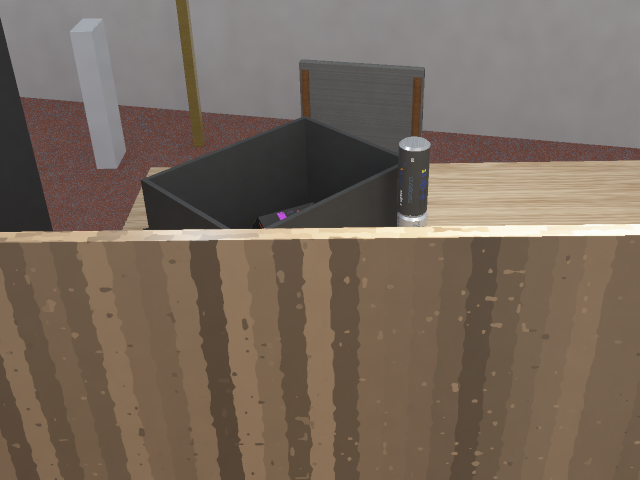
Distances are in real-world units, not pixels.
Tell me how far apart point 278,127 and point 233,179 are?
144 millimetres

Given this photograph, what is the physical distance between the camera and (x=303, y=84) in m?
2.604

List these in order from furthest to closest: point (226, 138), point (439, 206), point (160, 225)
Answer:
point (226, 138) > point (439, 206) > point (160, 225)

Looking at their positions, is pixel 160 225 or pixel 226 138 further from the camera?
pixel 226 138

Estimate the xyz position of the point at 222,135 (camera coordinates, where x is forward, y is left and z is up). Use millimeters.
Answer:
(4138, 523, 561)

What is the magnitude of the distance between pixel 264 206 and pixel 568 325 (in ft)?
3.049

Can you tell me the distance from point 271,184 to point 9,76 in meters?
0.693

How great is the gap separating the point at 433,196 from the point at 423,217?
41.7 cm

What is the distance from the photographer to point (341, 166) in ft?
5.176

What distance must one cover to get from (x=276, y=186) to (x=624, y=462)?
3.067 feet

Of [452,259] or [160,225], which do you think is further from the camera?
[160,225]

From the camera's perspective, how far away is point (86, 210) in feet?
11.430

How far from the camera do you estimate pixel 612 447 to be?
2.874ft

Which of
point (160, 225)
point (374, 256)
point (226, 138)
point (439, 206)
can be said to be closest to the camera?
point (374, 256)

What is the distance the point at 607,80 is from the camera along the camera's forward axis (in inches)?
147.18

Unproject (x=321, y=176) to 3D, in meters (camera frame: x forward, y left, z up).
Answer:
(1.640, -0.003, 0.135)

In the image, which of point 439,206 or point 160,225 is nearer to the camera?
point 160,225

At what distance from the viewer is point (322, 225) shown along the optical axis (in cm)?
131.9

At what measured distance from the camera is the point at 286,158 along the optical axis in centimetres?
161.4

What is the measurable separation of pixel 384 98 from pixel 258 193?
1.096 meters

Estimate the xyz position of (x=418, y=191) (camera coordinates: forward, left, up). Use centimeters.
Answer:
(132.1, -16.9, 8.3)

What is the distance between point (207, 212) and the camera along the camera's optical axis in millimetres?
1519

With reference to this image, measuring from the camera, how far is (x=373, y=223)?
1418 millimetres
